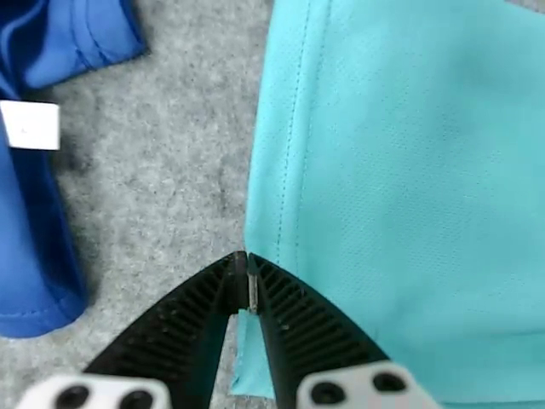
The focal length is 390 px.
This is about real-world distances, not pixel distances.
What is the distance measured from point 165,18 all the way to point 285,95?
0.167ft

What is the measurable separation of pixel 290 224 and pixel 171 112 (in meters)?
0.058

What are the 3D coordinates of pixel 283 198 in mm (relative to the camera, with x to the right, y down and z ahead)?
(7, 0, 133)

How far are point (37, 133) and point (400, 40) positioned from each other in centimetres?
12.3

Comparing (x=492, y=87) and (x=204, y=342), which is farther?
(x=492, y=87)

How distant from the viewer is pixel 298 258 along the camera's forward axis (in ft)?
0.449

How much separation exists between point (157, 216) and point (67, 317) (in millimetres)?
45

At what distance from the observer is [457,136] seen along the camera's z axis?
0.139 metres

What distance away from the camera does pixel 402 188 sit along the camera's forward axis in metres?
0.138

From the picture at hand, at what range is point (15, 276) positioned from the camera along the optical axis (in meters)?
0.117

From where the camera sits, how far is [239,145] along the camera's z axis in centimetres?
14.1

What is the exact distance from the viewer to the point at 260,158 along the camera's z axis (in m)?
0.131

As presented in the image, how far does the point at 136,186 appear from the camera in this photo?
14.1 cm

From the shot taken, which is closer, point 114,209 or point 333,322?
point 333,322

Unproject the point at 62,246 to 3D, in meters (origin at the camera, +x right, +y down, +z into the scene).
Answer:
(-0.069, 0.016, 0.136)

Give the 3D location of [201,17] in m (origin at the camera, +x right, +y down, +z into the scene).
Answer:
(-0.021, -0.064, 0.137)

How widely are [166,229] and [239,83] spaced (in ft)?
0.194

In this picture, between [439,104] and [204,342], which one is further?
[439,104]

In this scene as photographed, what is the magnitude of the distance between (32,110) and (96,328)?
0.262 ft

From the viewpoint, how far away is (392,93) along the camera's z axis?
13.6 centimetres

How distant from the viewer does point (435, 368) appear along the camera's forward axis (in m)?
0.142
